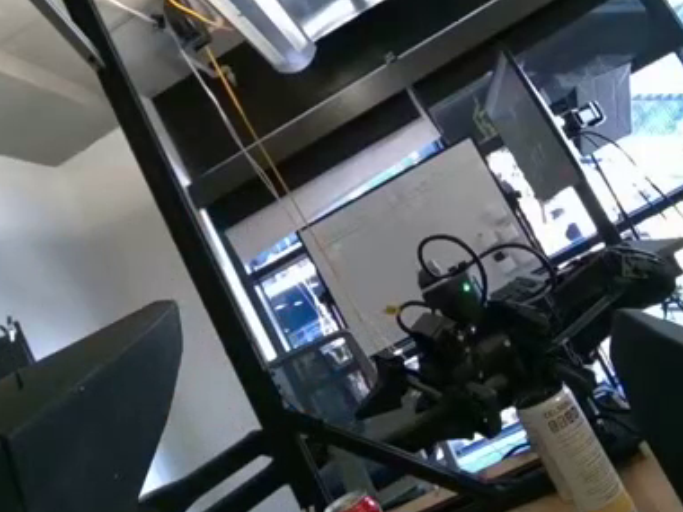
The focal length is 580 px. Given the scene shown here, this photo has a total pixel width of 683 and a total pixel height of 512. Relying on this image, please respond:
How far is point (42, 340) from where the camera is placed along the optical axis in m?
2.297

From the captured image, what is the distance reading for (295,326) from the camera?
3.312 metres

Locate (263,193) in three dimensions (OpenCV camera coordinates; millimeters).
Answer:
(-451, -368, 3400)

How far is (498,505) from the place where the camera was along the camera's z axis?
0.717 m

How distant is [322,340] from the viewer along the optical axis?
310.7 cm

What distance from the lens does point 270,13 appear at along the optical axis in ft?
8.078

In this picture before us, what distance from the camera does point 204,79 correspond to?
3.328m

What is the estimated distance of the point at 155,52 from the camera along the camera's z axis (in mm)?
3019

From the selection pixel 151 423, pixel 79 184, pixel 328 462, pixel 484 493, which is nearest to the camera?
pixel 151 423

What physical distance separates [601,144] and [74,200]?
262.2cm

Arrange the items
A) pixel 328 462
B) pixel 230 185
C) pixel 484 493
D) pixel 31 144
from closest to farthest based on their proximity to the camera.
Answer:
1. pixel 484 493
2. pixel 328 462
3. pixel 31 144
4. pixel 230 185

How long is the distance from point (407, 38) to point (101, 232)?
192.0cm

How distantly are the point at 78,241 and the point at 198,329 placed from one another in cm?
74.0

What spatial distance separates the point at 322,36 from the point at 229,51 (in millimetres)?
613

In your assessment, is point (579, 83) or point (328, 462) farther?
point (579, 83)

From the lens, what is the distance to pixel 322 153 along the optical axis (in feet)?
11.041

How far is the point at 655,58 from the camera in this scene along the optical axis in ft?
9.674

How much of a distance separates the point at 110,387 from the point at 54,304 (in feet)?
8.835

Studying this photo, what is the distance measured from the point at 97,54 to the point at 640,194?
9.299ft

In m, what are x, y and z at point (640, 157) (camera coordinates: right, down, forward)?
(1.518, -0.502, 2.899)

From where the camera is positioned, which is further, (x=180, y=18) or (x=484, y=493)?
(x=180, y=18)

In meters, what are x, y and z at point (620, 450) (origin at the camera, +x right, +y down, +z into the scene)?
(0.332, 0.230, 0.692)

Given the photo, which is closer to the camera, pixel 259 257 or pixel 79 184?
pixel 79 184
